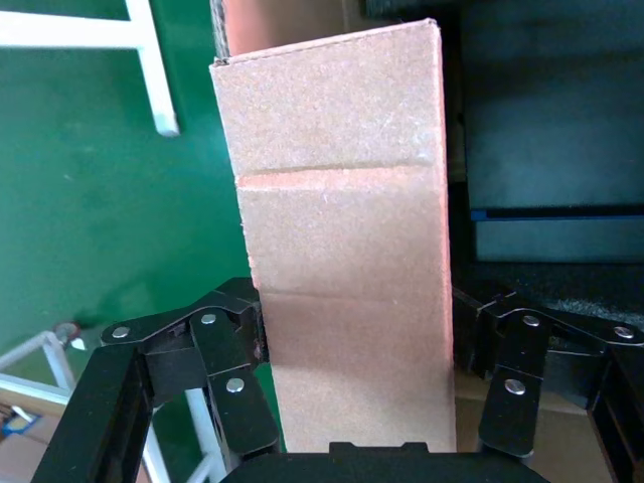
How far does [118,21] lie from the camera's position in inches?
41.37

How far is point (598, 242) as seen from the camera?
0.36 m

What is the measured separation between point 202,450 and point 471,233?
1.47 meters

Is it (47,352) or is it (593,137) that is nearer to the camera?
(593,137)

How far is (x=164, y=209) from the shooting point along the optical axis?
133.9 centimetres

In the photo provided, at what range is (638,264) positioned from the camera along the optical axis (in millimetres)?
355

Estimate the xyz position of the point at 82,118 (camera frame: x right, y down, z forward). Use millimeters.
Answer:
(-717, -368, 1299)

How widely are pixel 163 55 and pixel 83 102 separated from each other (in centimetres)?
33.2

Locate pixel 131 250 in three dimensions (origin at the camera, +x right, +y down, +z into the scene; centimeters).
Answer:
(-64.7, 3.0, 147.7)

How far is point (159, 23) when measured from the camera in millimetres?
1081

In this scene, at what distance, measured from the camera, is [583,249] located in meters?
0.37

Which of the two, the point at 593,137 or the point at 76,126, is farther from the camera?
the point at 76,126

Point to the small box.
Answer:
[345,262]

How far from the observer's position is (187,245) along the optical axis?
1.37m

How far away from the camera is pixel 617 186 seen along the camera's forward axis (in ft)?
1.19

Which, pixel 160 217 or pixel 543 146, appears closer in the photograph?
pixel 543 146

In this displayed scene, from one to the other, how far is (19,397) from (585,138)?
1.55 meters

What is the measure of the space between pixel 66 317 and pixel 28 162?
2.241 feet
